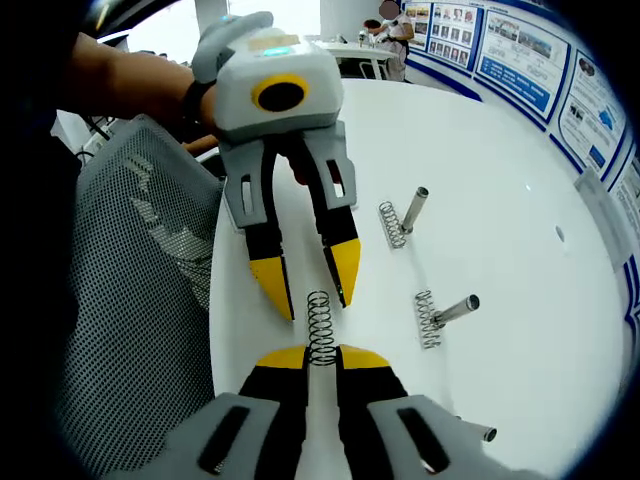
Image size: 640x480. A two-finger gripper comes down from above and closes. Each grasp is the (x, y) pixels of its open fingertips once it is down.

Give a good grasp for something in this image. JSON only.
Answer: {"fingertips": [[401, 193], [413, 234]]}

